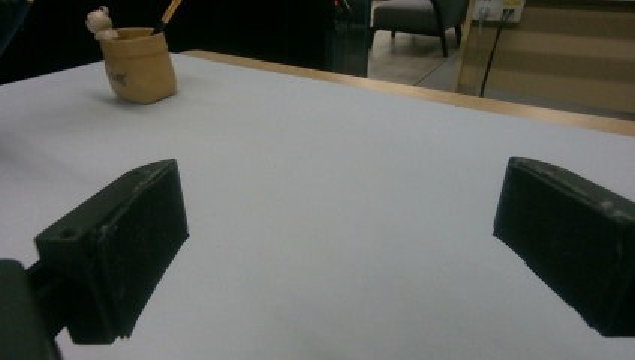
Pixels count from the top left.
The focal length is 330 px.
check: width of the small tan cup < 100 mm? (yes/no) yes
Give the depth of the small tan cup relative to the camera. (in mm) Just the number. 390
